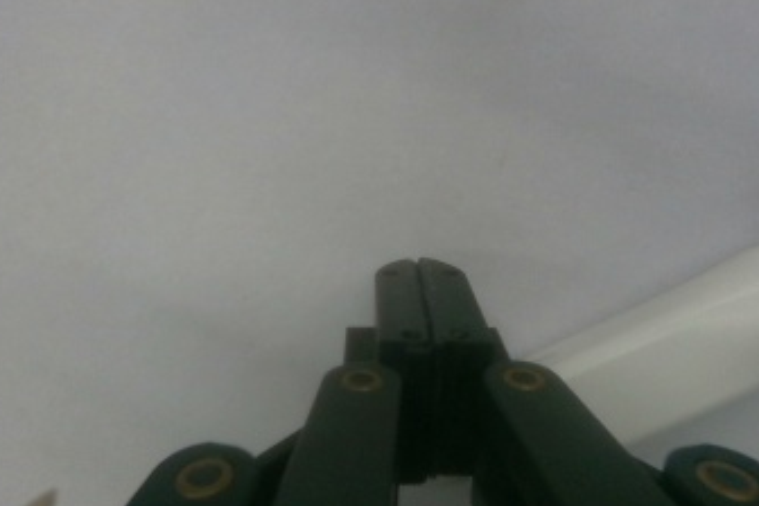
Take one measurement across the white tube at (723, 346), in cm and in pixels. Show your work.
True size ≈ 2.7 cm
Edge pixels: (692, 281), (745, 393)
Size in pixels = √((745 - 692)² + (393 - 281)²) = 124 px
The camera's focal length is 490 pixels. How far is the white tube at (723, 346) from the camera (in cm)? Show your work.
Distance = focal length · true size / size in pixels = 490 · 2.7 / 124 = 10.7 cm
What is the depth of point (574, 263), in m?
0.115
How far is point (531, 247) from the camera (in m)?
0.116
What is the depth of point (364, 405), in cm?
6.7
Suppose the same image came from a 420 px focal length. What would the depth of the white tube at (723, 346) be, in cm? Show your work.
Distance = focal length · true size / size in pixels = 420 · 2.7 / 124 = 9.1 cm
